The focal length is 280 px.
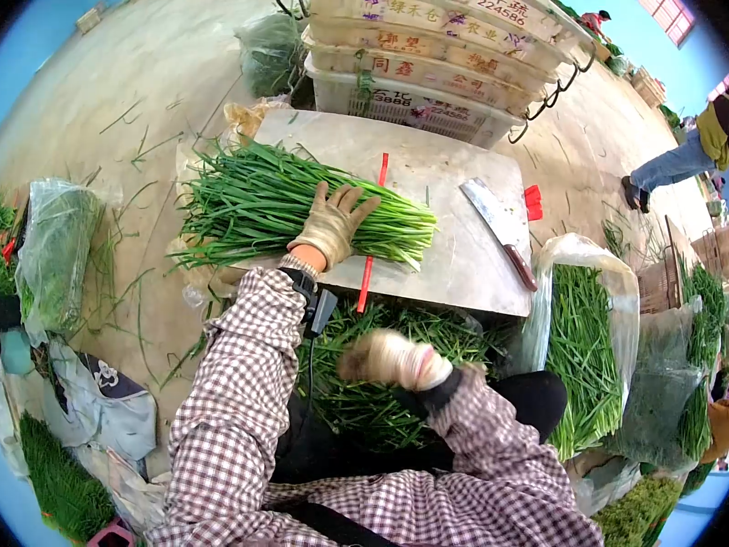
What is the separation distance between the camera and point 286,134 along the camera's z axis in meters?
0.58

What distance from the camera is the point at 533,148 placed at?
1138 mm

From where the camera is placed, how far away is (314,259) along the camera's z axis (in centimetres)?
39.5

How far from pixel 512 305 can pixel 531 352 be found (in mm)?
125

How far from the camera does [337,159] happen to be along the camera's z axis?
1.882 ft

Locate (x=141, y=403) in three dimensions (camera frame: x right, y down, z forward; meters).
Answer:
(-0.751, 0.435, 0.643)

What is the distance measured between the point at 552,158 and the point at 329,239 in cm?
138.8

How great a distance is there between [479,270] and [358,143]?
0.39 m

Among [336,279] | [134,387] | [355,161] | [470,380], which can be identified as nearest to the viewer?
[470,380]

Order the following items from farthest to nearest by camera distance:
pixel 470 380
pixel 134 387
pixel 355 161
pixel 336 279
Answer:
pixel 134 387 > pixel 355 161 > pixel 336 279 > pixel 470 380

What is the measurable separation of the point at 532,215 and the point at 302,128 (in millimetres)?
605

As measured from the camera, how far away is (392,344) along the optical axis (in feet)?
1.23

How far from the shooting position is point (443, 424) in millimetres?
323

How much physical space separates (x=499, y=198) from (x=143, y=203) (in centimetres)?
121.0

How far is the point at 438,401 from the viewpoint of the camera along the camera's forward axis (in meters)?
0.35

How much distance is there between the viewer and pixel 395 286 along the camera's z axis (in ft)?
1.70

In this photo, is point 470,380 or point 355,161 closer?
point 470,380

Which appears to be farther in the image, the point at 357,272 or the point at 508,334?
the point at 508,334

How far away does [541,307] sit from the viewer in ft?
1.76

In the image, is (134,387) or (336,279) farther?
(134,387)

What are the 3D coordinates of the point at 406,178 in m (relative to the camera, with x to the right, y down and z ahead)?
(0.092, -0.206, 0.579)

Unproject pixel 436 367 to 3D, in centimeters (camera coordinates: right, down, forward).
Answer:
(9.7, 12.4, 34.9)

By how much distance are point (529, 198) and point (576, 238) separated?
0.16 meters
